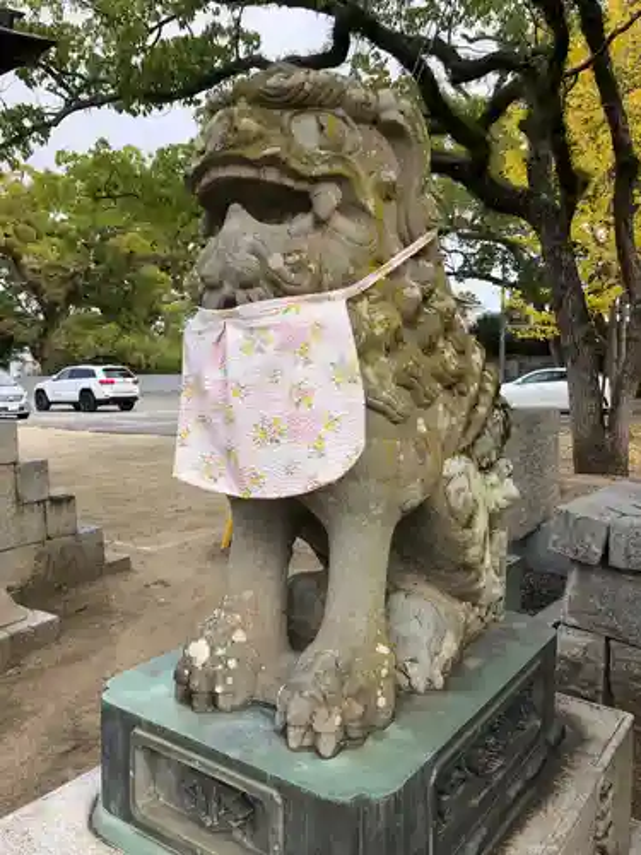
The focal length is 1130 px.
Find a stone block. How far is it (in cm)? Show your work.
Position in the image: (534, 469)
Edge pixels: (527, 534), (537, 409)
Size in the image = sqrt((537 - 527)^2 + (534 - 409)^2) = 125 px
True size ≈ 44.0 cm
Distance from the camera = focal length * true size / size in the image = 1130 * 44.0 / 125 = 397.8 cm
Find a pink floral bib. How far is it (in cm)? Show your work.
Position in the image: (274, 394)
Edge pixels: (205, 486), (431, 233)
Size in the image = sqrt((431 - 205)^2 + (486 - 233)^2) = 339 px
True size ≈ 58.3 cm
Distance from the camera = focal length * true size / size in the image = 1130 * 58.3 / 339 = 194.3 cm
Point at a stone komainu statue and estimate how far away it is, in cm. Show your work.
Position in the image: (421, 419)
Edge pixels: (329, 76), (364, 737)
Size in the image = sqrt((364 - 329)^2 + (737 - 76)^2) = 662 px
True size ≈ 115.1 cm
Distance from the camera = focal length * true size / size in the image = 1130 * 115.1 / 662 = 196.5 cm
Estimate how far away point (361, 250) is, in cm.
193.7
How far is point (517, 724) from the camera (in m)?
2.14
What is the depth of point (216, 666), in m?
2.00
